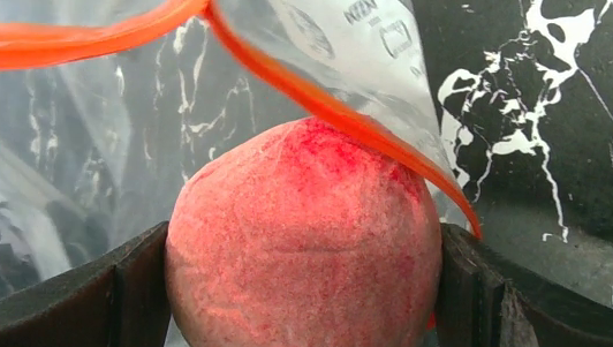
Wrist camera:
Question: Need to know the nearer one: the bag at pixel x=120, y=102 or the spot at x=568, y=197.
Answer: Between the bag at pixel x=120, y=102 and the spot at x=568, y=197, the one closer to the camera is the spot at x=568, y=197.

Question: Which sits further from the lens, the spot at x=194, y=130 or the spot at x=331, y=303?
Answer: Between the spot at x=331, y=303 and the spot at x=194, y=130, the greater distance from the camera belongs to the spot at x=194, y=130.

Question: Camera distance of the spot at x=48, y=334 (centimetres)? Roughly is fine.
Answer: Relative to the camera, the spot at x=48, y=334 sits at a depth of 8cm.

